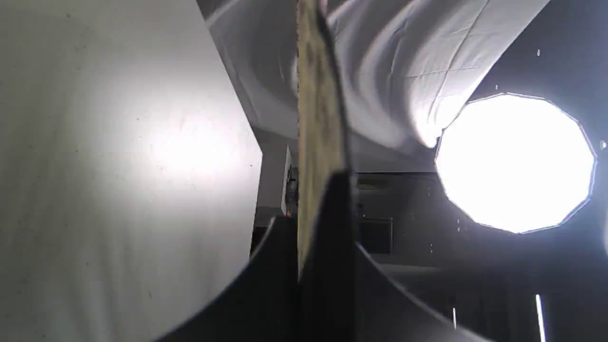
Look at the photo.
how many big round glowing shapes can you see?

There is one.

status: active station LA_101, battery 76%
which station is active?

LA_101

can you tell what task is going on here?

Not clear from this view

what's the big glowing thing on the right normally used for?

It's a light, used to illuminate the work area.

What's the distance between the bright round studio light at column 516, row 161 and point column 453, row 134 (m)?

0.45m.

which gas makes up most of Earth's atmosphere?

Nitrogen

